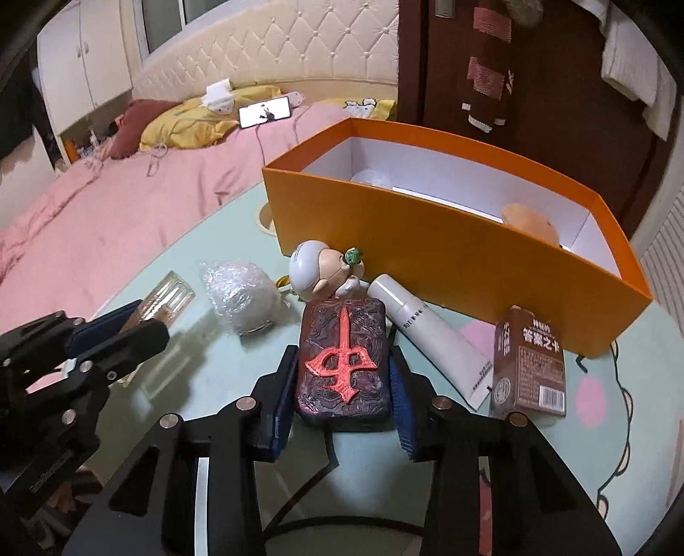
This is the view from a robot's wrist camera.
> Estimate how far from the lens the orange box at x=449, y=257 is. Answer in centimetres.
11.2 centimetres.
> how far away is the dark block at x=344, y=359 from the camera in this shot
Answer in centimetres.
9.6 centimetres.
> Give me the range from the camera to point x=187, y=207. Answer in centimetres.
38.3 centimetres.
